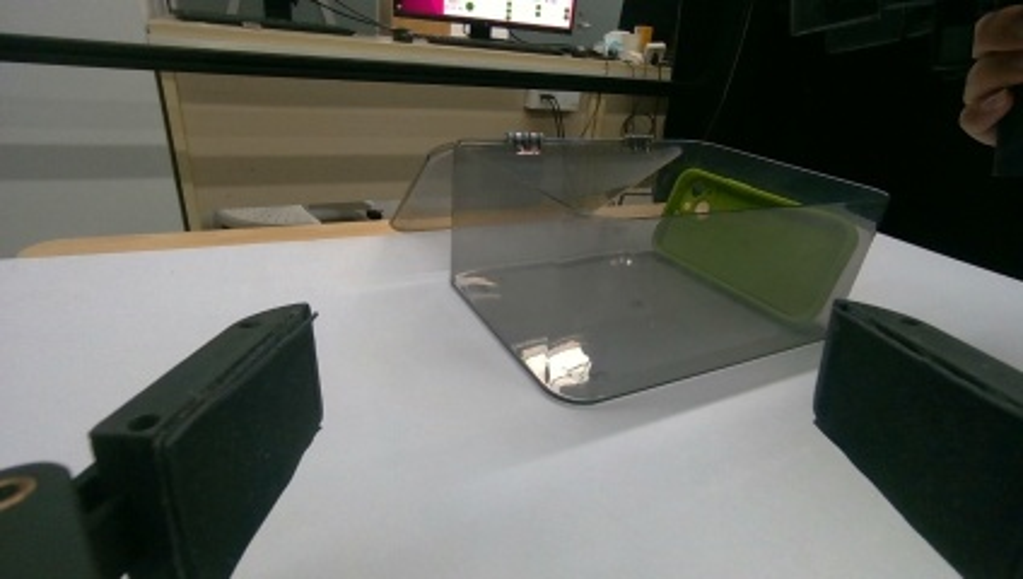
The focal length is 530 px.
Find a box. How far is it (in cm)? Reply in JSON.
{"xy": [659, 256], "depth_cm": 23.4}
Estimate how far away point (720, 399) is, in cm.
27.7
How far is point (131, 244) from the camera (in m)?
0.429
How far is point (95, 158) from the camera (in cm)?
113.1
